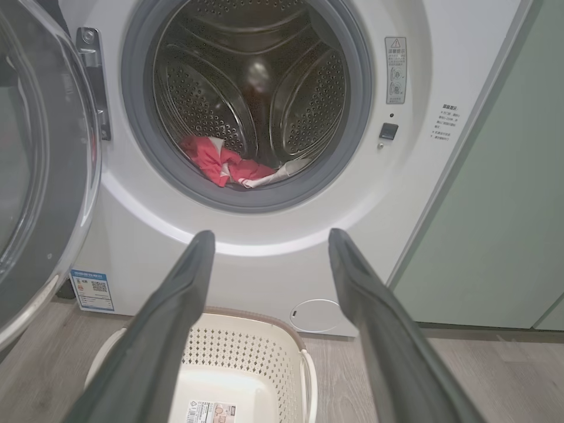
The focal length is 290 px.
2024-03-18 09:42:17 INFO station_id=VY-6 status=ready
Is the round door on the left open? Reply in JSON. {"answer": true}
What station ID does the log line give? VY-6
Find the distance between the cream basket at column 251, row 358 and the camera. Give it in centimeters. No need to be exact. approximately 56 centimeters
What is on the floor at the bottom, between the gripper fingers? A cream plastic basket
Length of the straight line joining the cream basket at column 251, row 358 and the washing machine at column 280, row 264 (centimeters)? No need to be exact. approximately 20 centimeters
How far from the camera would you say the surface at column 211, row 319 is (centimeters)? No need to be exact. approximately 52 centimeters
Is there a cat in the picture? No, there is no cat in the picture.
